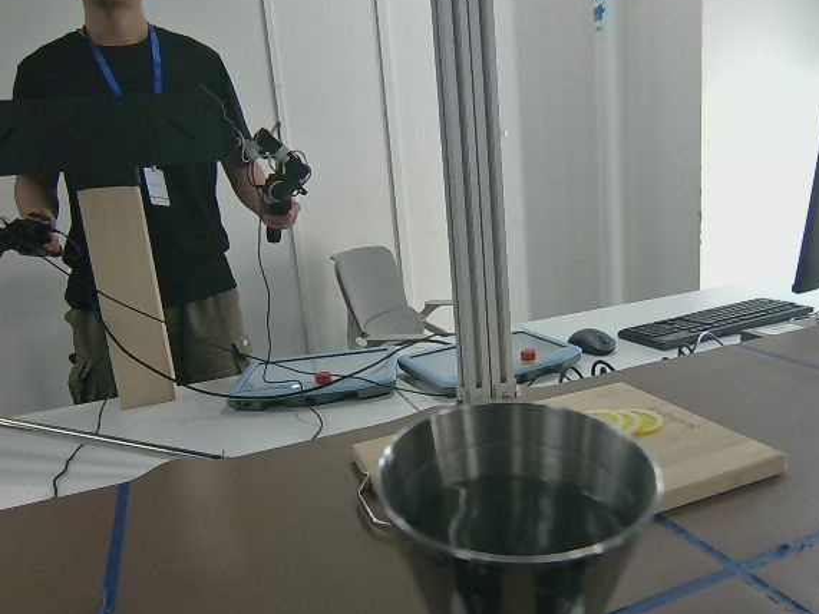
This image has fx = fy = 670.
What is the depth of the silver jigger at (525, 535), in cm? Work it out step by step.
True size ≈ 5.9 cm
Opposite edges: (396, 535), (636, 535)
Size in the image = 636 − 396 = 240 px
Depth = focal length × true size ÷ size in the image = 670 × 5.9 ÷ 240 = 16.5 cm
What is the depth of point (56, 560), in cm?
53.4
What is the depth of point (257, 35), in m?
2.406
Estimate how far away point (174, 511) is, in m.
0.599
